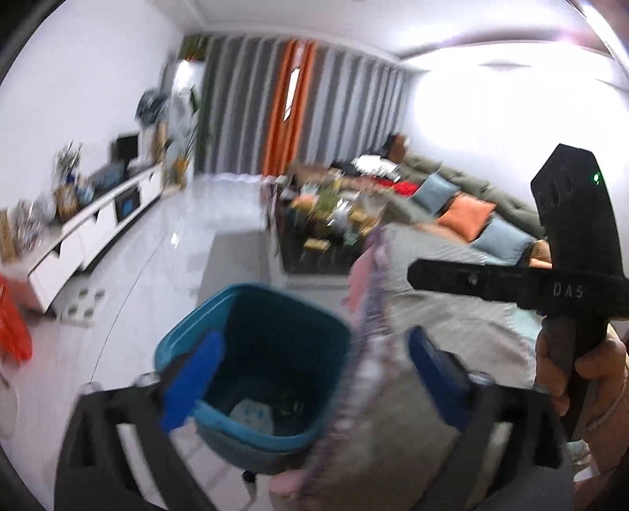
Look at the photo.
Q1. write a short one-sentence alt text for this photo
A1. a gripper with blue-tipped jaws hovers near a teal bin in a bright living room with grey and orange curtains.

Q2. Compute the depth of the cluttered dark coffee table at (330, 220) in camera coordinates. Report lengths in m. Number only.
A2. 1.10

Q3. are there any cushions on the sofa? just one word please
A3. yes

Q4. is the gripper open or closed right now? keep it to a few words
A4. it's open

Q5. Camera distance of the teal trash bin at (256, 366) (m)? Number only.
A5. 0.37

